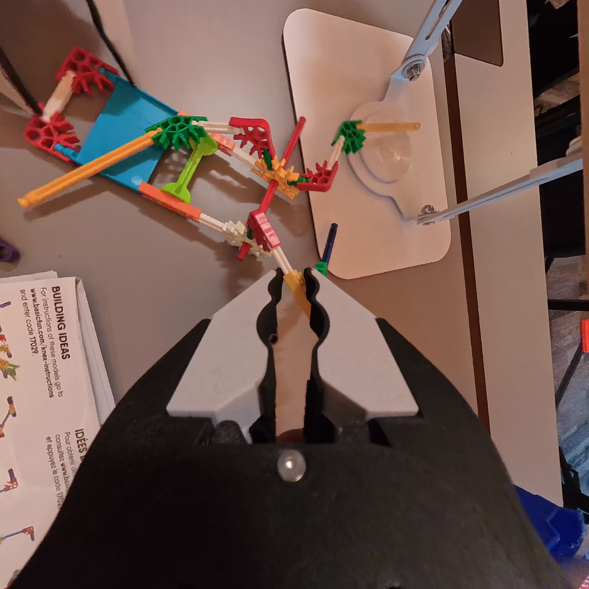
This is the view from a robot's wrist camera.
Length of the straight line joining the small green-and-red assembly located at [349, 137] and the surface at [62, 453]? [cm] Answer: about 27.0 centimetres
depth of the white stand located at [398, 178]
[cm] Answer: about 23.6 centimetres
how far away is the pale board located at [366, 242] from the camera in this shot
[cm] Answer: about 23.2 centimetres
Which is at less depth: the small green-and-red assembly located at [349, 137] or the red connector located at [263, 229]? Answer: the red connector
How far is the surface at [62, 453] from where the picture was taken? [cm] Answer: about 13.3 centimetres
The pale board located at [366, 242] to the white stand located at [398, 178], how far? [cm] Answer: about 6.9 centimetres
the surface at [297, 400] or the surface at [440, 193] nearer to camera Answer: the surface at [297, 400]
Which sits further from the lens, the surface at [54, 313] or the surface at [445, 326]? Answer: the surface at [445, 326]
